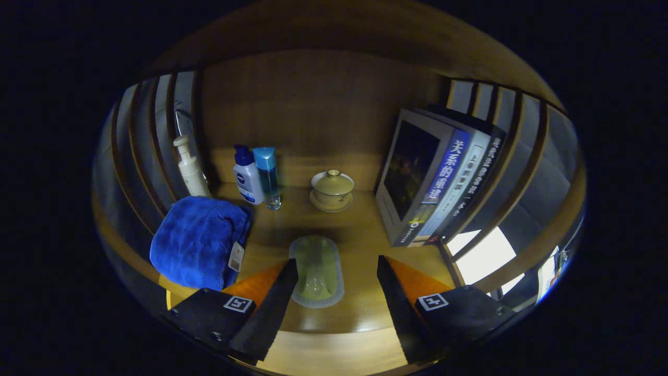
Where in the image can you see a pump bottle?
[190,168]

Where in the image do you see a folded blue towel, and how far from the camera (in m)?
[198,241], 0.182 m

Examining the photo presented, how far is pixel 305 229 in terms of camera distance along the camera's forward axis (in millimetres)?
319

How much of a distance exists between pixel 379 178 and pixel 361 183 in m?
0.047

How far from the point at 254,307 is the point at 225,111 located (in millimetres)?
407

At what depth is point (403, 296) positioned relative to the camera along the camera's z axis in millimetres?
80

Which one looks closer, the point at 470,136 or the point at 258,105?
the point at 470,136

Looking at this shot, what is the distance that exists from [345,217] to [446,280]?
0.850 feet

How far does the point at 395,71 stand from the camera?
0.797 feet

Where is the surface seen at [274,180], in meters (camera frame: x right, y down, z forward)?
(-0.122, -0.030, 0.308)

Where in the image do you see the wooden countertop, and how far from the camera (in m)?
(360, 234), 0.323 m

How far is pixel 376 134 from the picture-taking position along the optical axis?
0.348 metres

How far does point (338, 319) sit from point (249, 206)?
31.6cm

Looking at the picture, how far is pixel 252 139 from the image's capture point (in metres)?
0.333

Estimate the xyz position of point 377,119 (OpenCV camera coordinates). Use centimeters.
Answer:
(8.2, -18.3, 32.2)

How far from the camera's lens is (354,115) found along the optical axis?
1.034 feet

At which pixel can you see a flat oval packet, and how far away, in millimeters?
(318, 270), 199 millimeters

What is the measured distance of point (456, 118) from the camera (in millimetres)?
188

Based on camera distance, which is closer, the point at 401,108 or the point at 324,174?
the point at 401,108

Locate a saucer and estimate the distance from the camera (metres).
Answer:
(331, 208), 0.352 metres

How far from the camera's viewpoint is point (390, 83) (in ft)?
0.869

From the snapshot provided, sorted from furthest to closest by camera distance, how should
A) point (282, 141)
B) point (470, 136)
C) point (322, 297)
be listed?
point (282, 141) > point (322, 297) > point (470, 136)
